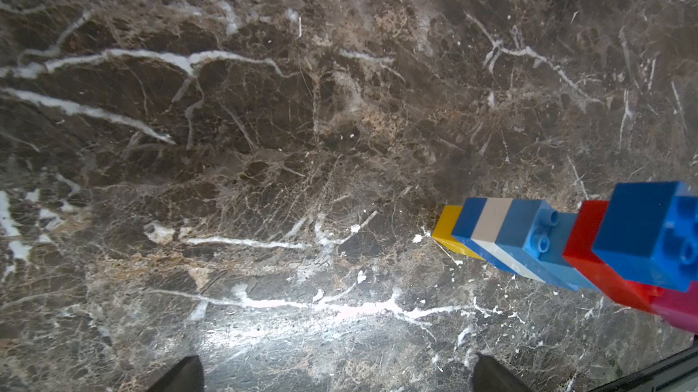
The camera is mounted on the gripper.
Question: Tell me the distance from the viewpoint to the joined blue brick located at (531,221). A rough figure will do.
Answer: 17cm

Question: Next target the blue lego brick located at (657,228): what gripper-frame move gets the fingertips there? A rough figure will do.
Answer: 13cm to the right, 4cm up, 3cm forward

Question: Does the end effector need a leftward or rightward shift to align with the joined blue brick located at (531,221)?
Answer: Right

